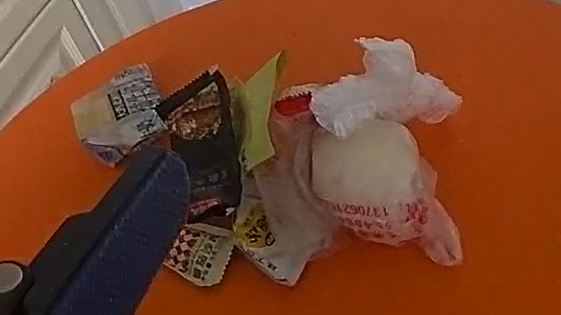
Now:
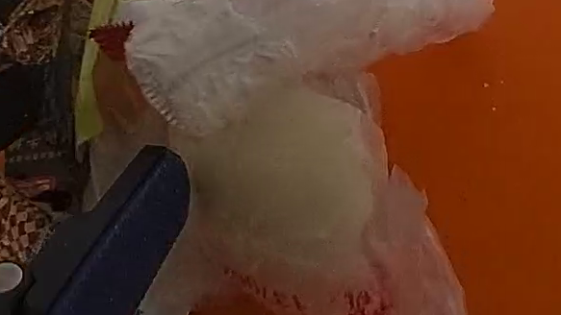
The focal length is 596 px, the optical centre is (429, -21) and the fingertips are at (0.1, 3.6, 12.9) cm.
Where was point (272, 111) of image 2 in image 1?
[369, 129]
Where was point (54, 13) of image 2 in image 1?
[212, 110]
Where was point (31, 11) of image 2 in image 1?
[193, 109]
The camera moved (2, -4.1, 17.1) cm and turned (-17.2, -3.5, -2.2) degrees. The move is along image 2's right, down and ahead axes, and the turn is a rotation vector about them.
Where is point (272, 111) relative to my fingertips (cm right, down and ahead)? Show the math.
Same point in image 1: (369, 129)
Lens distortion: small
Without the rotation = (369, 129) rotated by (17.2, 3.5, 2.2) degrees = (405, -55)
Parallax in y = -55 - 111 = -166 px
Pixels from centre = -55 - (-21) = -34 px
Depth = (focal length * move down - pixels from centre * move ahead) / parallax = (596 * (-4.1) - (-34) * 17.1) / (-166) = (-2443.6 - (-581.4)) / (-166) = -1862.2 / (-166) = 11.2 cm
Right of the camera: about -3.1 cm
Down from the camera: about 2.6 cm
Offset = (right, down, depth) - fingertips = (-3.1, 2.6, 11.2) - (0.1, 3.6, 12.9) = (-3.2, -1.0, -1.7) cm
If I closed now, would that point be between the fingertips? maybe
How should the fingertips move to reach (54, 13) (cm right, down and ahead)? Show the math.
Same point in image 1: (212, 110)
Lens distortion: too large to triangulate
Estimated depth: about 17.5 cm
Right of the camera: about -12.9 cm
Down from the camera: about 1.2 cm
Offset = (right, down, depth) - fingertips = (-12.9, 1.2, 17.5) - (0.1, 3.6, 12.9) = (-13.0, -2.4, 4.6) cm
If I closed now, would that point be between the fingertips? no
